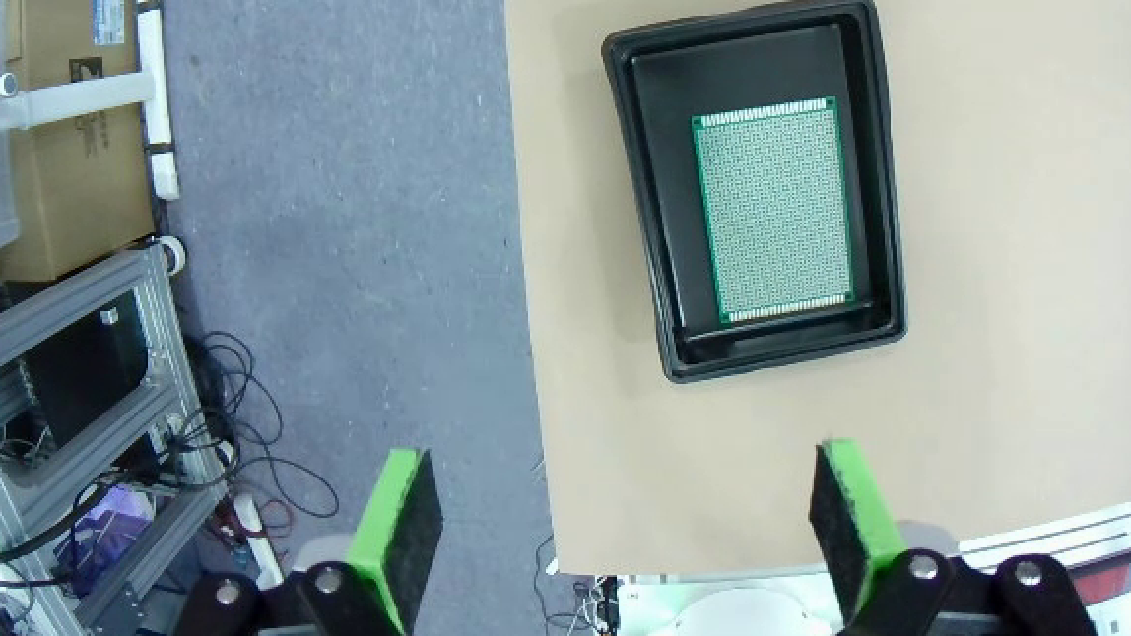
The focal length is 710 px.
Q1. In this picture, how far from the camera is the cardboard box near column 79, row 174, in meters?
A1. 1.061 meters

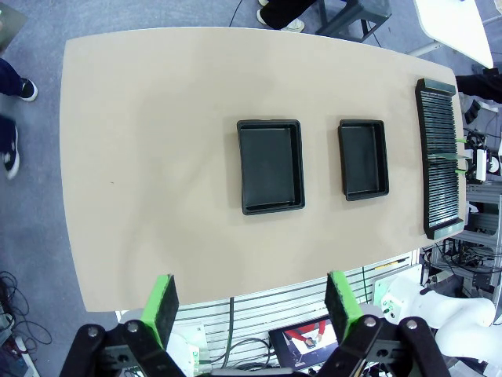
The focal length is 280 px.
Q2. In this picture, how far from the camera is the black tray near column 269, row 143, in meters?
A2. 0.599 meters

